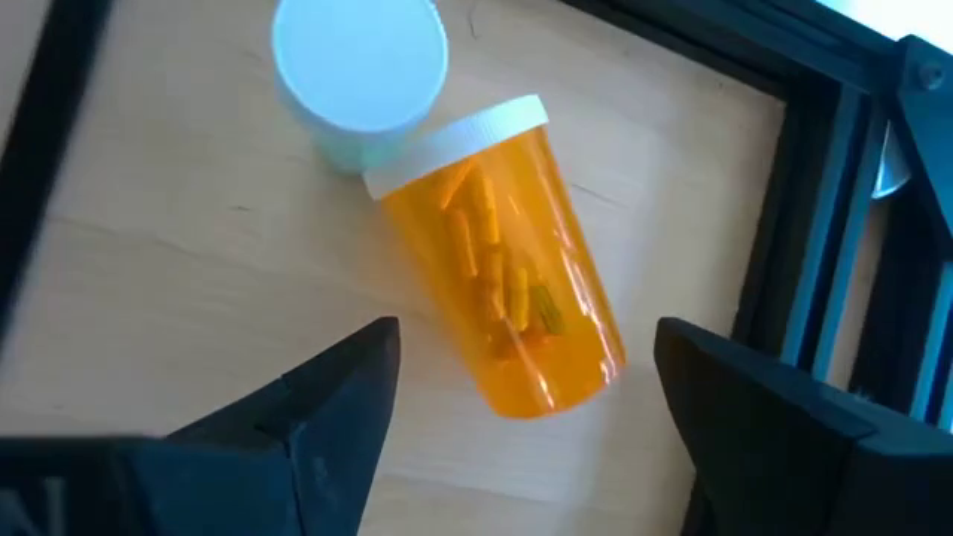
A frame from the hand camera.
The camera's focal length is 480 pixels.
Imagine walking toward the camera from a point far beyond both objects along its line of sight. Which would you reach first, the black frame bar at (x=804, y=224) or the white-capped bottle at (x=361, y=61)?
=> The black frame bar
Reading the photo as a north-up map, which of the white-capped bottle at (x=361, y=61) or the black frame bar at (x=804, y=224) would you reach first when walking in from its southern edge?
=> The black frame bar
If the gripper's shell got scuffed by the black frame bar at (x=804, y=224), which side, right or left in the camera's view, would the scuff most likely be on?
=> Right
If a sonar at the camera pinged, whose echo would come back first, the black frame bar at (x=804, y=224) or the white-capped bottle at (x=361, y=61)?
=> The white-capped bottle
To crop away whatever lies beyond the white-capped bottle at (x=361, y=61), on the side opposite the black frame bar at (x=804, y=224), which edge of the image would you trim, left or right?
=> Left
